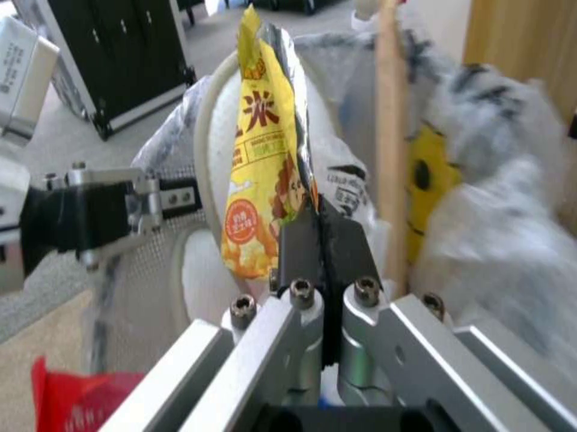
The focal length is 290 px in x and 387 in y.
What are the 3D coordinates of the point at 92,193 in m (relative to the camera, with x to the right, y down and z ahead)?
(-0.107, -0.010, 0.157)

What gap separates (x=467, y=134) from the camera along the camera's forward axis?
0.519 feet

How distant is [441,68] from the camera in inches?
6.58

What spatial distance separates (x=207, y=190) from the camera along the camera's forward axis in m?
0.17

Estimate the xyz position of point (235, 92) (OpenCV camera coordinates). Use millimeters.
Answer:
(-33, -56, 173)

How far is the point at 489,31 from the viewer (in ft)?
0.94

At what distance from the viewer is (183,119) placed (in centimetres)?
19.7

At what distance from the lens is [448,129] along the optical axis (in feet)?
0.55

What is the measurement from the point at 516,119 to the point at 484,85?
0.02 m

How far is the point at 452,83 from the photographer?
162mm

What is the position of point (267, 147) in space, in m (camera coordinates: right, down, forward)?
(-0.011, -0.024, 0.133)

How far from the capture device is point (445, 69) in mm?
166

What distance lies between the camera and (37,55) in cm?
14.7
